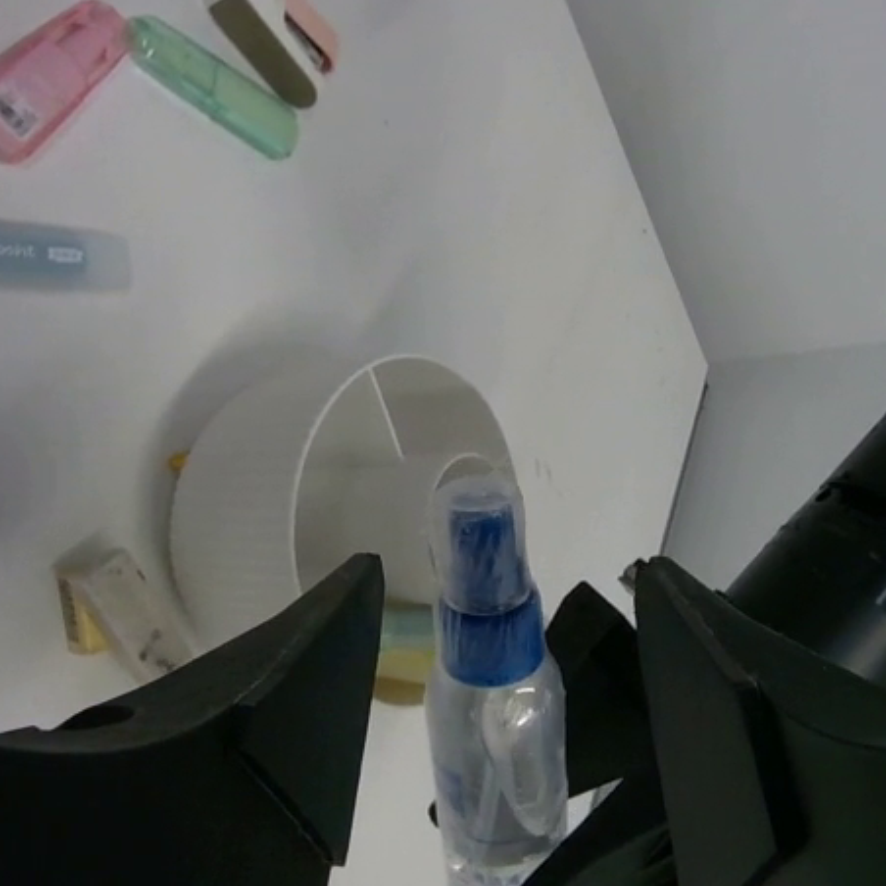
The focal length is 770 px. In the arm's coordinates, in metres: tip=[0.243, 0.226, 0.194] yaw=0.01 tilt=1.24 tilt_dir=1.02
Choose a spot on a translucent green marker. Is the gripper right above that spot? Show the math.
Translucent green marker: pixel (212, 85)
Where the gripper would land: (445, 581)
Offset right in the picture ≈ 0.080 m (measured parallel to the ground, though from here the point appears left of the landing spot)
Offset up in the picture ≈ 0.209 m
Picture right, in the arm's axes = (cos(yaw), sin(yaw)) = (cos(0.01), sin(0.01)) = (1.000, 0.010)
Picture up, in the arm's axes = (-sin(yaw), cos(yaw)) = (-0.010, 1.000)
Move = offset right * picture right + offset up * picture up = 0.080 * (1.000, 0.010) + 0.209 * (-0.010, 1.000) = (0.078, 0.210) m
Target = tip + move = (0.243, 0.226) + (0.078, 0.210) = (0.321, 0.436) m
Length of the move = sqrt(0.078^2 + 0.210^2) = 0.224 m
Lined up (within 0.02 m)? 0.224 >= 0.02, so no
